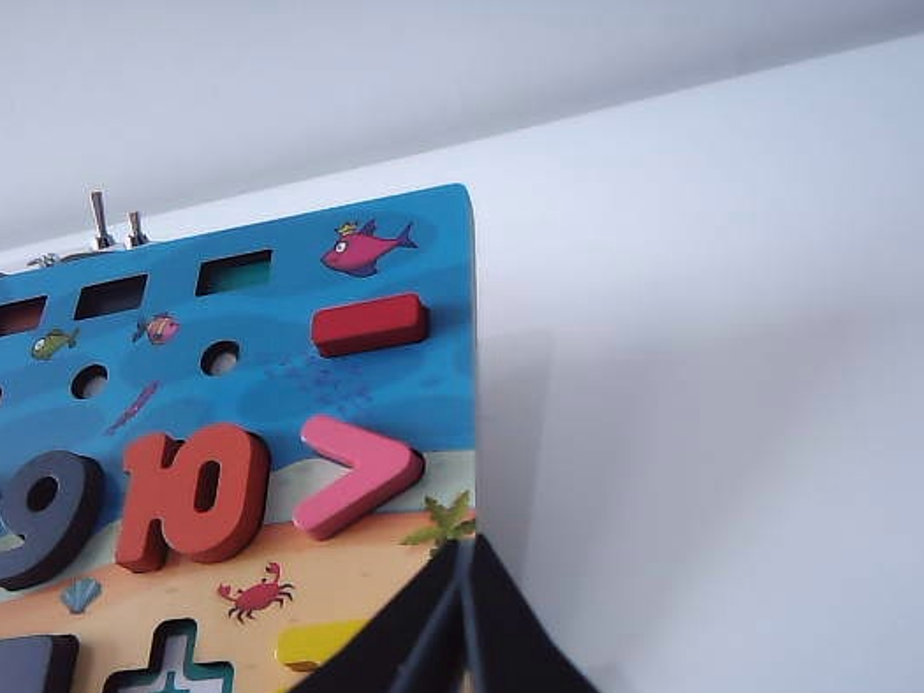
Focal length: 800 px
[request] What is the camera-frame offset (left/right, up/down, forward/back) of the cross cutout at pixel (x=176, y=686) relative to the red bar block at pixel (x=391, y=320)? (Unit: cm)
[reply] left 5.0 cm; down 9.4 cm; back 2.3 cm
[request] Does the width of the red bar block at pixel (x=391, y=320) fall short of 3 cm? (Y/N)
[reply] Y
